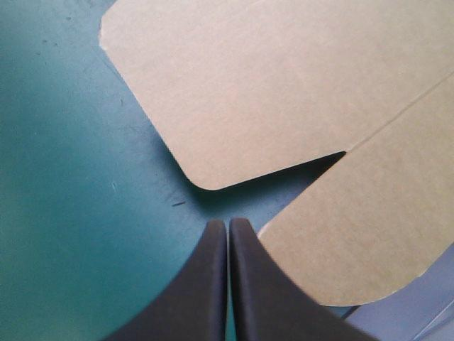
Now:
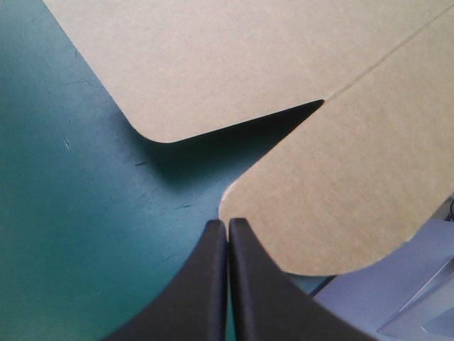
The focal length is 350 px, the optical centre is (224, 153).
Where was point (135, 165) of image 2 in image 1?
[173, 205]
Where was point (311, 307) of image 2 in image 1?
on the gripper
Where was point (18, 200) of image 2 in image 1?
[71, 236]
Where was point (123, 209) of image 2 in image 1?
[162, 246]
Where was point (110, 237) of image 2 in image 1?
[150, 272]
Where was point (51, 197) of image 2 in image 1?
[99, 233]
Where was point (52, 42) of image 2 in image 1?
[101, 91]
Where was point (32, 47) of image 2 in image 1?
[83, 95]
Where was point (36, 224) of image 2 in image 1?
[86, 258]
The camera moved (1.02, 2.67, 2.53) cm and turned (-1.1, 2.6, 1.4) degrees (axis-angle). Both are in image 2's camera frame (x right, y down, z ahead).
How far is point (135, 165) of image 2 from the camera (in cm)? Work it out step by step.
In image 1: (173, 205)
Lens distortion: small
Corrected for the turn = (173, 205) rotated by (1.1, -2.6, -1.4) degrees = (158, 200)
Shift in y = 200 − 165 = 35 px
Pixels from centre = 200 − 153 = 47 px
Depth = (focal length × move down − pixels from centre × move ahead) ÷ shift = (350 × 2.67 − 47 × 2.53) ÷ 35 = (934.5 − 118.91) ÷ 35 = 815.59 ÷ 35 = 23.3 cm
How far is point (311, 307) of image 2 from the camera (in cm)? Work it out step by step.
In image 1: it moves with the camera, so can't triangulate
Depth by eye ≈ 6.8 cm
